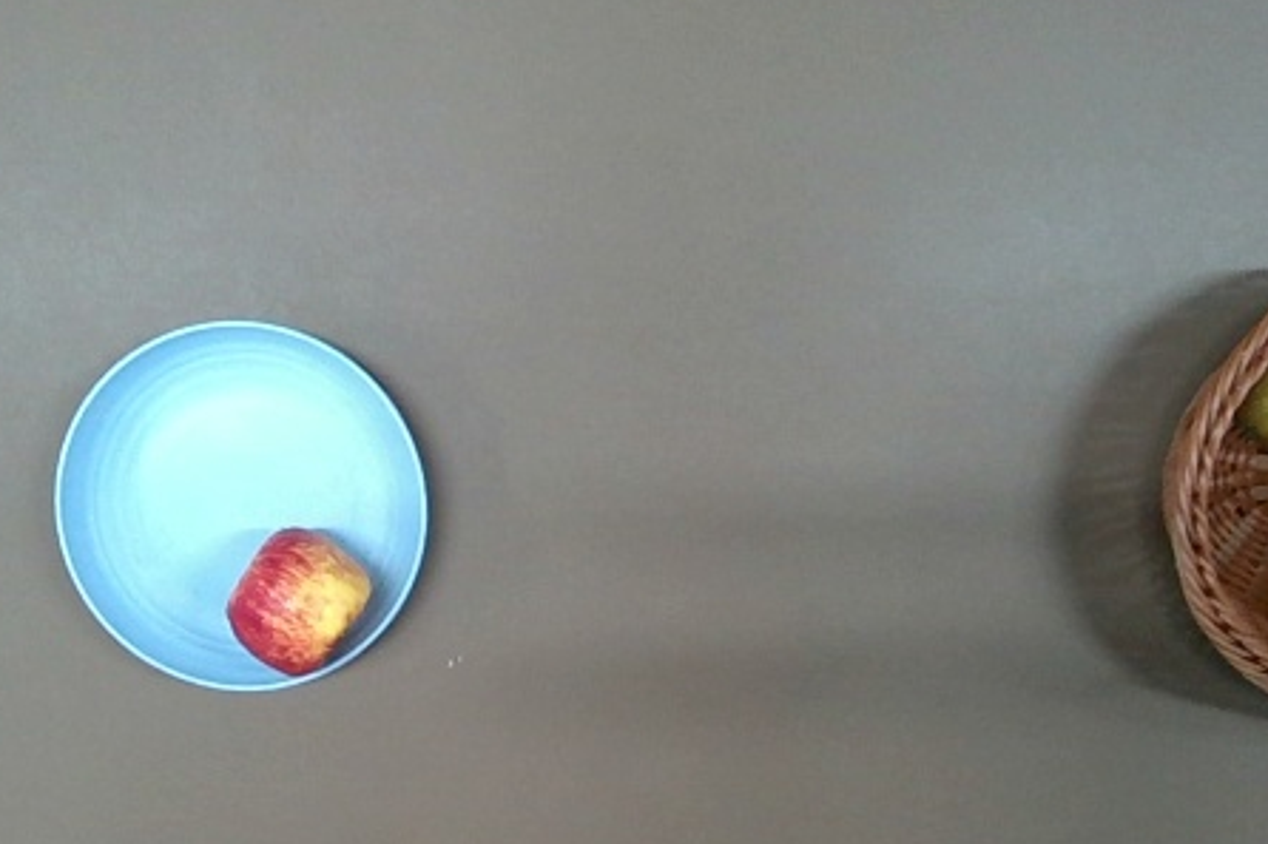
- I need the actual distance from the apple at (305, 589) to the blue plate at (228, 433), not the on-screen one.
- 11.1 centimetres.
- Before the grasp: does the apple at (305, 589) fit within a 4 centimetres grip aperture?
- No.
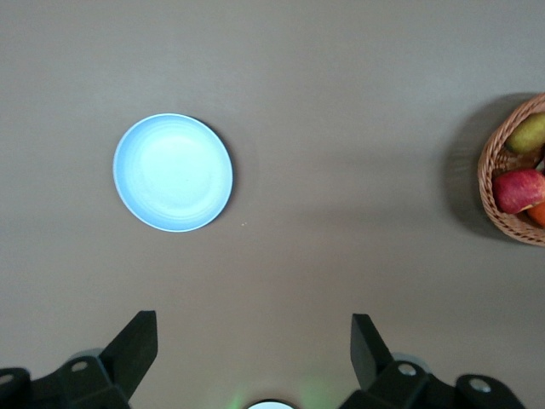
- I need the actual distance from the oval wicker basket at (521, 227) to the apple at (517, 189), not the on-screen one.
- 8.4 centimetres.
